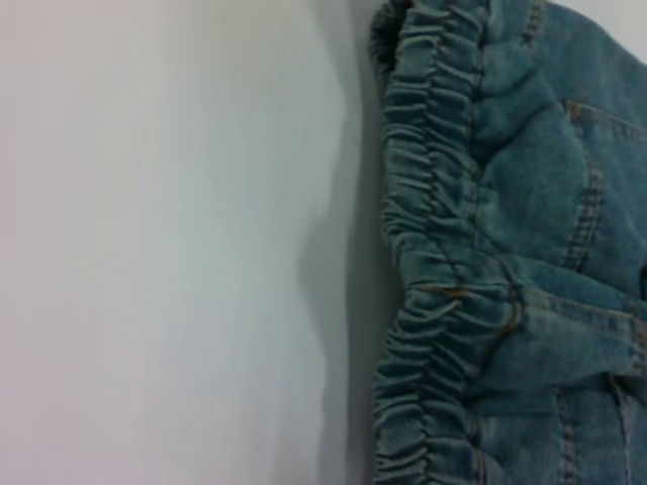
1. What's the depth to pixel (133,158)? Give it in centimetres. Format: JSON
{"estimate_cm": 18.0}
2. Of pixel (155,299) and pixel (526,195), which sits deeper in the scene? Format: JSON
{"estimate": "pixel (526,195)"}
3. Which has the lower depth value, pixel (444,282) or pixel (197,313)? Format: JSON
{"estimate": "pixel (197,313)"}
